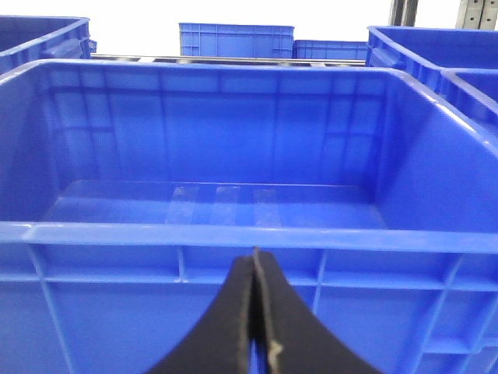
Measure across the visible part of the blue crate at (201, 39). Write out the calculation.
True size ≈ 35.7 cm
Opposite edges: (181, 39), (292, 42)
Size in the image = √((292 - 181)² + (42 - 39)²) = 111 px
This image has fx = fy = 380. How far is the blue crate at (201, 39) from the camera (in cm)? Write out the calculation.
Depth = focal length · true size / size in the image = 380 · 35.7 / 111 = 122.2 cm
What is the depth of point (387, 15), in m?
1.592
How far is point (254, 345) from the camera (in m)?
0.105
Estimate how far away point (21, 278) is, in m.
0.190
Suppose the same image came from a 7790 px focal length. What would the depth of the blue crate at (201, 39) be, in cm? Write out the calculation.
Depth = focal length · true size / size in the image = 7790 · 35.7 / 111 = 2505.4 cm
